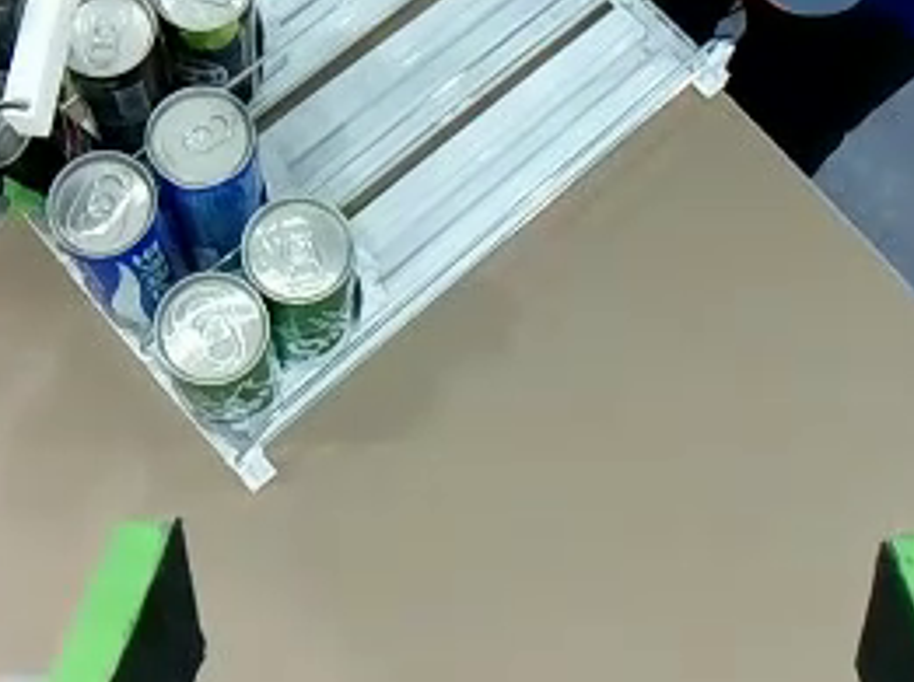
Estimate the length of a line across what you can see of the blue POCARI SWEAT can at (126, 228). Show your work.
Actual span ~ 4.6 cm
Edge pixels: (77, 267), (155, 207)
Span in the image = sqrt((155 - 77)**2 + (267 - 207)**2) = 98 px
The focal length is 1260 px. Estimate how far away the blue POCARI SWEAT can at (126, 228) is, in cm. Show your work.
Depth = focal length * actual span / span in the image = 1260 * 4.6 / 98 = 59.1 cm
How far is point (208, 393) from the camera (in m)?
0.548
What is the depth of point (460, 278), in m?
0.710
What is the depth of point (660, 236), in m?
0.734
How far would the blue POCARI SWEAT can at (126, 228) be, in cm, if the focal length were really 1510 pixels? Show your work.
Depth = focal length * actual span / span in the image = 1510 * 4.6 / 98 = 70.9 cm
